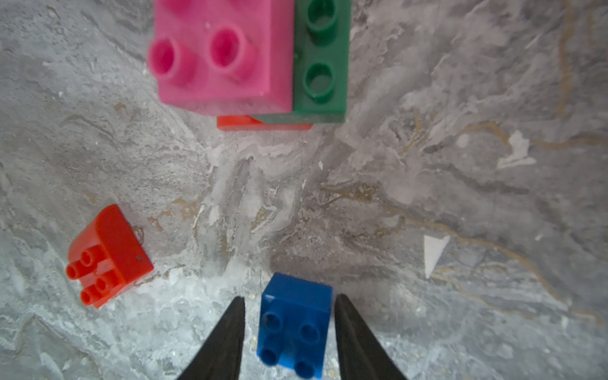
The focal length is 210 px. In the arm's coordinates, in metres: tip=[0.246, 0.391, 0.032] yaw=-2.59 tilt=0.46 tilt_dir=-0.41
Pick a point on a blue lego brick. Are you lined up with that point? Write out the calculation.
Blue lego brick: pixel (293, 326)
Where the gripper would land: (293, 308)
Error right in the picture ≈ 0.002 m
Error up in the picture ≈ -0.001 m
Picture right, in the arm's axes = (cos(yaw), sin(yaw)) = (cos(-2.59), sin(-2.59)) = (-0.852, -0.524)
Picture up, in the arm's axes = (-sin(yaw), cos(yaw)) = (0.524, -0.852)
Move = error right × picture right + error up × picture up = 0.002 × (-0.852, -0.524) + (-0.001) × (0.524, -0.852) = (-0.002, 0.000) m
Goal = tip + move = (0.246, 0.391) + (-0.002, 0.000) = (0.244, 0.391) m
Distance to move = √((-0.002)² + 0.000²) = 0.002 m
Lined up (within 0.02 m)? 0.002 < 0.02, so yes
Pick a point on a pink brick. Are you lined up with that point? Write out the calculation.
Pink brick: pixel (223, 55)
Where the gripper would land: (293, 308)
Error right in the picture ≈ -0.007 m
Error up in the picture ≈ 0.084 m
Picture right, in the arm's axes = (cos(yaw), sin(yaw)) = (cos(-2.59), sin(-2.59)) = (-0.852, -0.524)
Picture up, in the arm's axes = (-sin(yaw), cos(yaw)) = (0.524, -0.852)
Move = error right × picture right + error up × picture up = -0.007 × (-0.852, -0.524) + 0.084 × (0.524, -0.852) = (0.050, -0.068) m
Goal = tip + move = (0.246, 0.391) + (0.050, -0.068) = (0.296, 0.323) m
Distance to move = √(0.050² + (-0.068)²) = 0.084 m
Lined up (within 0.02 m)? 0.084 ≥ 0.02, so no
